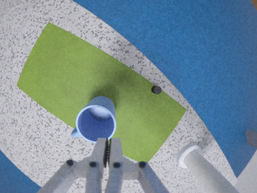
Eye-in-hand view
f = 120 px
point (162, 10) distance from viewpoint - 114.1 centimetres
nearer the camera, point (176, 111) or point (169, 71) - point (176, 111)
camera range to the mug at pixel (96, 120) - 27.9 centimetres
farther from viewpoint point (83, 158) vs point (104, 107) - point (83, 158)
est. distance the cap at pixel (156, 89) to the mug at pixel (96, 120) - 15.9 centimetres
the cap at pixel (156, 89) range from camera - 27.2 centimetres
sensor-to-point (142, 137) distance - 30.6 centimetres
